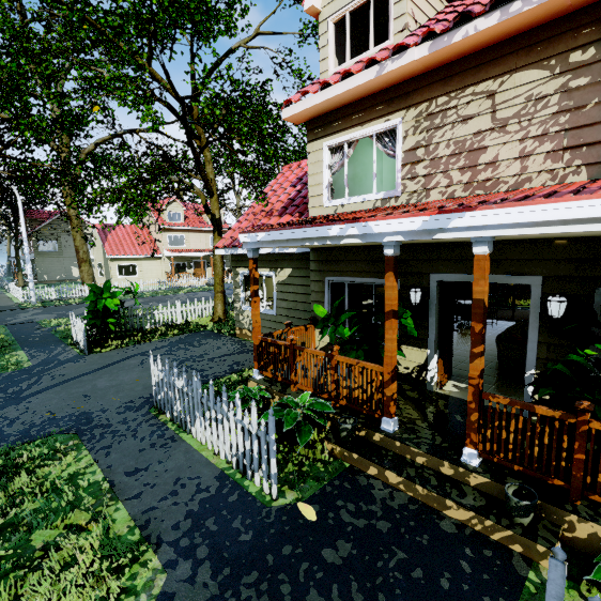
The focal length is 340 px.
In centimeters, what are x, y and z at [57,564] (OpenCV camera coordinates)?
(-251, 273, 359)

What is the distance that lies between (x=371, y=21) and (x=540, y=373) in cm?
689

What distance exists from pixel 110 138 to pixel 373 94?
32.5 meters

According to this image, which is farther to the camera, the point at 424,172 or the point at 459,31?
the point at 424,172

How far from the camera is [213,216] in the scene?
14912 millimetres

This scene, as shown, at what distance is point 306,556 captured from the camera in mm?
3541

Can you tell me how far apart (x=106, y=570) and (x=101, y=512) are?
0.96 m

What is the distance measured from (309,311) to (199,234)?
3327 cm

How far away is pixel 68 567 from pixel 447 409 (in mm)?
5393

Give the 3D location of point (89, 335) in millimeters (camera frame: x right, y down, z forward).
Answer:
(-7987, 1326, 13228)

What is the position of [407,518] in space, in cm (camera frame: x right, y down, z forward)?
(126, 254, 392)

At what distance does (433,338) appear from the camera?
20.6 feet

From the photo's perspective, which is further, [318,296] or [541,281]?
[318,296]

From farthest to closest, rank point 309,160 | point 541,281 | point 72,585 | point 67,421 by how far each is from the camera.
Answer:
point 309,160 > point 67,421 > point 541,281 > point 72,585

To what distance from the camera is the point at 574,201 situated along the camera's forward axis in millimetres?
3049

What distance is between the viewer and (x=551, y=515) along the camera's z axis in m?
3.49

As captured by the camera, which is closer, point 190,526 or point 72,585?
point 72,585

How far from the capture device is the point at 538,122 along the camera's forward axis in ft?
15.8

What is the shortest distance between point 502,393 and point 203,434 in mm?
5413

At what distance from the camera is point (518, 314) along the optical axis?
13611mm

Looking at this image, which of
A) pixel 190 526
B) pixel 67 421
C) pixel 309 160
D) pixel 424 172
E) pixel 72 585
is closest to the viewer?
pixel 72 585

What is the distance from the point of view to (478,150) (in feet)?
17.8

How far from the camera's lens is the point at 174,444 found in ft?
19.1
